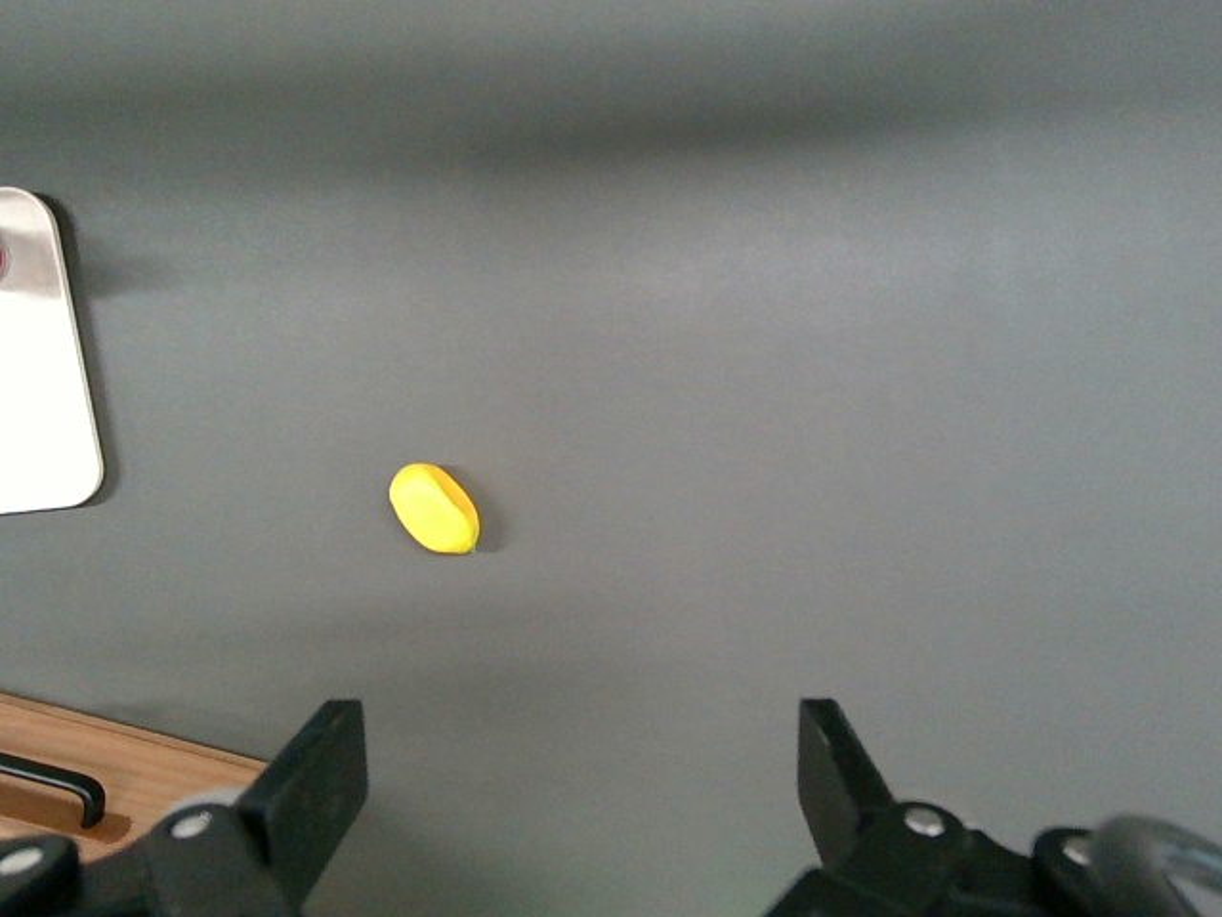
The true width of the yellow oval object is 5.2 centimetres.
